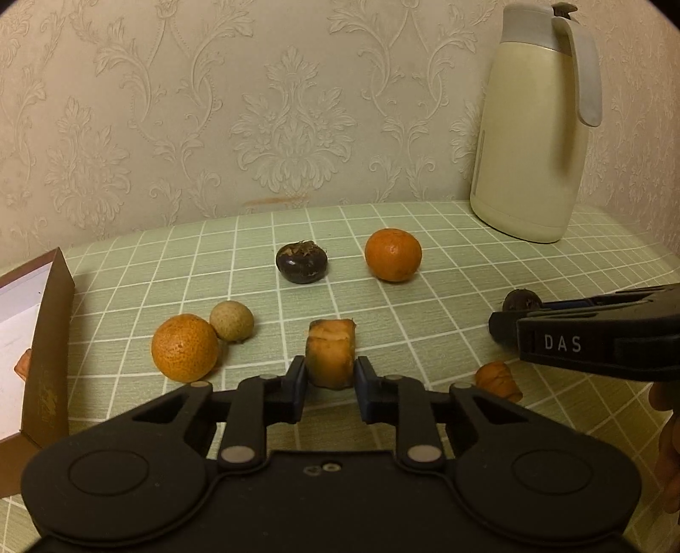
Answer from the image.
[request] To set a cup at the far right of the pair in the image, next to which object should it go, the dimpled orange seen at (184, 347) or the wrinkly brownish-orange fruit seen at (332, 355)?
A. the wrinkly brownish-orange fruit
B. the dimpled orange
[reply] A. the wrinkly brownish-orange fruit
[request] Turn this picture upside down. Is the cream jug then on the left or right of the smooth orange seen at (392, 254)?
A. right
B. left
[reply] B. left
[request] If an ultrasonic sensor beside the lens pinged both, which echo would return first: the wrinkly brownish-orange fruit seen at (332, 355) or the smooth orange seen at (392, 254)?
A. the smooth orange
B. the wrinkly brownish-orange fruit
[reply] B. the wrinkly brownish-orange fruit
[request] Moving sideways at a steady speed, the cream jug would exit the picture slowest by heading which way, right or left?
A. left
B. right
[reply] A. left
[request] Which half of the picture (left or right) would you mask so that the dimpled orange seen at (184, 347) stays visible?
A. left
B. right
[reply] B. right
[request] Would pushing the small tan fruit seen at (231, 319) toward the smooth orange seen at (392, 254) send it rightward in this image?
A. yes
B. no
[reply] A. yes
